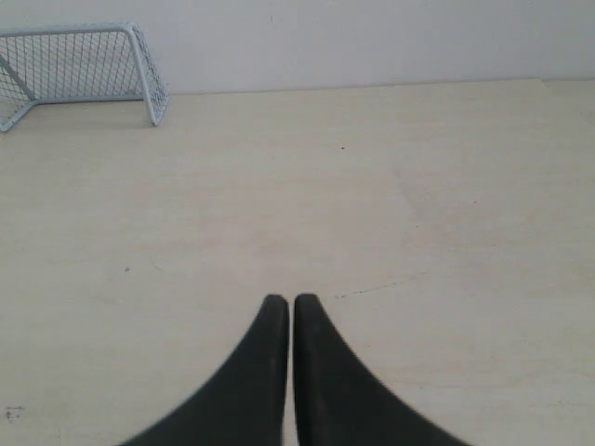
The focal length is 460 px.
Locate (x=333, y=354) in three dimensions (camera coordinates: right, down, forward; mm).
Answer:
(7, 28, 86)

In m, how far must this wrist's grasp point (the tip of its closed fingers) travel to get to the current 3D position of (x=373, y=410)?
0.054

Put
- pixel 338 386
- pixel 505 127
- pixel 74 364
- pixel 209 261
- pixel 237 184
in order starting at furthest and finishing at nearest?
1. pixel 505 127
2. pixel 237 184
3. pixel 209 261
4. pixel 74 364
5. pixel 338 386

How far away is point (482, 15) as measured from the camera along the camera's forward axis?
0.601m

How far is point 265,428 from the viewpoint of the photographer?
0.203ft

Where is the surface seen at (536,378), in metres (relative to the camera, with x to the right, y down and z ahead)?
(0.148, 0.108, 0.284)

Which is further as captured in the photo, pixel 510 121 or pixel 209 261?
pixel 510 121

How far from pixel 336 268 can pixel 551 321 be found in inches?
6.10

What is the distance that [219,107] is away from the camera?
2.066 ft

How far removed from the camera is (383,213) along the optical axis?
16.68 inches

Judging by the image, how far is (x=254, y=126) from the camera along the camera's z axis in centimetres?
57.6

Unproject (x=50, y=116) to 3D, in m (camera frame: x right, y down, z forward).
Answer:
(-0.332, -0.117, 0.626)

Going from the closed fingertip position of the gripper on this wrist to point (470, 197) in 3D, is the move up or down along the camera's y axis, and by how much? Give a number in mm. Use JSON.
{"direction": "up", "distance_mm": 38}

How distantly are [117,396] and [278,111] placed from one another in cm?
41.1

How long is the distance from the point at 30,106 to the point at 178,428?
703mm

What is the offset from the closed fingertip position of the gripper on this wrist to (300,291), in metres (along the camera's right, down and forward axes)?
(0.004, 0.035, 0.230)

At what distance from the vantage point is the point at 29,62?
614 mm

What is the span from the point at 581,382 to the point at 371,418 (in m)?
0.281

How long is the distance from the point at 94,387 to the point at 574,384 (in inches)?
11.68

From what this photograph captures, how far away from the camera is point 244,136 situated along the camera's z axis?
557 millimetres

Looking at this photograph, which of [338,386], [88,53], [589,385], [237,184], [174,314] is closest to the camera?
[338,386]

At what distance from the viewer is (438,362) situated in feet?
0.971

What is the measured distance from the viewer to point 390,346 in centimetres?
30.8

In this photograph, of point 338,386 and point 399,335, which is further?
point 399,335

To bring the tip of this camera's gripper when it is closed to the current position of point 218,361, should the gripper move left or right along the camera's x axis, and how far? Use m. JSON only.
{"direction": "left", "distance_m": 0.051}

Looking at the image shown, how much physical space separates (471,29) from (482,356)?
18.42 inches

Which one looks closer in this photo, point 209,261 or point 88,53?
point 209,261
